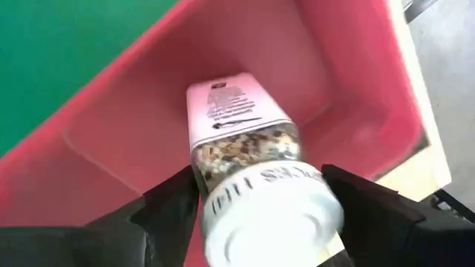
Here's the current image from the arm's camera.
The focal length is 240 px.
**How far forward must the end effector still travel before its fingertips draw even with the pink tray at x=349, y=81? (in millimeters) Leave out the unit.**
64

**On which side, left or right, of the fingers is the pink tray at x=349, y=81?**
right

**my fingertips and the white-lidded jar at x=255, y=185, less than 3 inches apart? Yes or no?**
yes

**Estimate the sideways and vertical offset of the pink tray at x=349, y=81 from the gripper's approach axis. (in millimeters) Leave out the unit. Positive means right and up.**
[61, 33]

